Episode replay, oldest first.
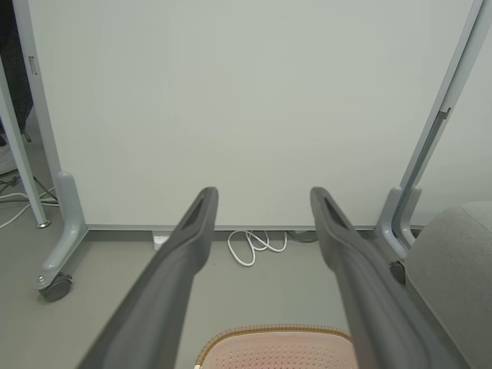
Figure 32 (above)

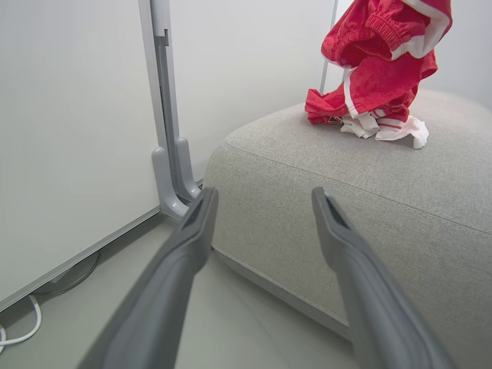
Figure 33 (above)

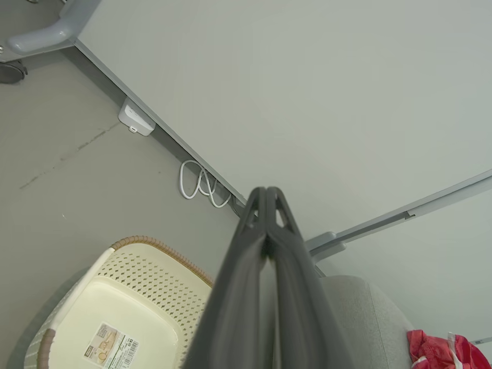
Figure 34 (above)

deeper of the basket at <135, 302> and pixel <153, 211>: pixel <153, 211>
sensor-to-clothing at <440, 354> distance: 47.5 centimetres
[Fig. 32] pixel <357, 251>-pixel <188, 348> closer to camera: pixel <357, 251>
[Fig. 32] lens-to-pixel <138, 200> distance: 70.1 centimetres
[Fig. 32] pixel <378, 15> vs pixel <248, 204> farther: pixel <248, 204>
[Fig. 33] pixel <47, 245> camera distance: 49.1 centimetres
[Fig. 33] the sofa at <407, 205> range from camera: 27.7 centimetres
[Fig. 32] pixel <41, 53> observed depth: 51.3 centimetres
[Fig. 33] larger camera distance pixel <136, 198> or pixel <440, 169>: pixel <136, 198>
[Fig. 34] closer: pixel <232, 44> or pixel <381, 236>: pixel <232, 44>
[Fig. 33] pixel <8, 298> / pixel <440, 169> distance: 72.5 centimetres
